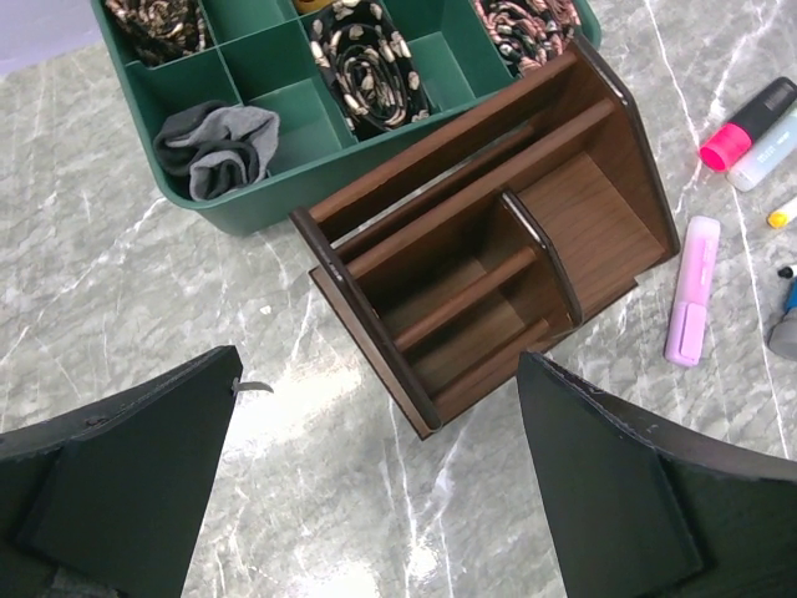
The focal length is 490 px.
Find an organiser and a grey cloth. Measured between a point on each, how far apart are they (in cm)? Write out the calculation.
Organiser: at (486, 242), depth ≈ 32.2 cm
Grey cloth: at (219, 146), depth ≈ 30.7 cm
Difference in the image plane ≈ 18.1 cm
Depth difference = 32.2 - 30.7 = 1.5 cm
Straight-line distance = √(difference in the image plane² + depth difference²) = √(18.1² + 1.5²) = 18.2 cm
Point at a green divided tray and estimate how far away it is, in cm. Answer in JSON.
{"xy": [258, 65], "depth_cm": 36.3}
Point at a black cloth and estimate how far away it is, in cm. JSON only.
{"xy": [364, 59], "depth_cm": 36.1}
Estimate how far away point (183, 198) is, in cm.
29.3
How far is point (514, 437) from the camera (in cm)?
35.3
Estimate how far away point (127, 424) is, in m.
0.089
